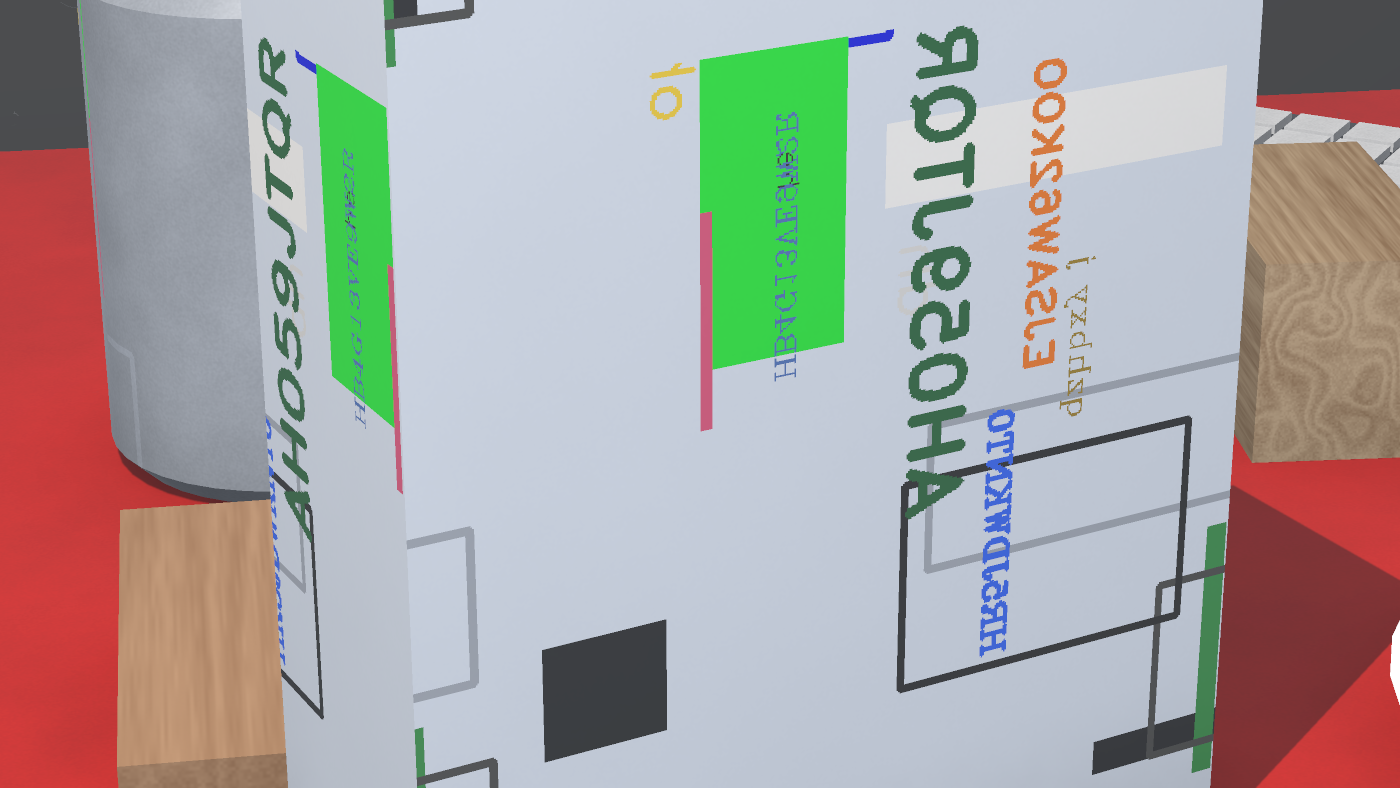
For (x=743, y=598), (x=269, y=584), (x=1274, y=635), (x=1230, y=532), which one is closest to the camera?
(x=743, y=598)

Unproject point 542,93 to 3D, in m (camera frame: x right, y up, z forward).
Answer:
(-0.024, 0.046, 0.477)

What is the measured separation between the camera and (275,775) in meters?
0.574

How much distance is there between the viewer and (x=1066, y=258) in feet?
1.767

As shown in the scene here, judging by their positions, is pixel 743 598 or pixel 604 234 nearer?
pixel 604 234

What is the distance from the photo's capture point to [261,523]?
665 mm

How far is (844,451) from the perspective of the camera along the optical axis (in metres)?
0.529

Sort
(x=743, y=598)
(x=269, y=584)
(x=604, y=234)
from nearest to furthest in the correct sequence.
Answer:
1. (x=604, y=234)
2. (x=743, y=598)
3. (x=269, y=584)

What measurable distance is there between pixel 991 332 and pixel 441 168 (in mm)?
112

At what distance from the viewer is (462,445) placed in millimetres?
491

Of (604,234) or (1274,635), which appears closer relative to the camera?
(604,234)

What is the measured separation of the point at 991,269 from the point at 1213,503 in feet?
0.247

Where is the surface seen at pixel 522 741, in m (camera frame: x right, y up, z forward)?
(-0.029, -0.057, 0.516)

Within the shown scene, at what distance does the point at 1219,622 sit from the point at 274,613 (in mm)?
187

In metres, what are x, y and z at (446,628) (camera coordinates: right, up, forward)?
(-0.041, -0.038, 0.501)

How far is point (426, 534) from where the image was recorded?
494 millimetres

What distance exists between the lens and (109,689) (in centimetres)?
66.4

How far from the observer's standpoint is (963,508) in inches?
21.50

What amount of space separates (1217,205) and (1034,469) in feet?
0.186

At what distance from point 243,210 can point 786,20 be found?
0.253m

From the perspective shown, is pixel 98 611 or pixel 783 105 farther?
pixel 98 611

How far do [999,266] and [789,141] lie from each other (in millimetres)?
51

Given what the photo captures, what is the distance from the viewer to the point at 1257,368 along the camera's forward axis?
76.5 cm
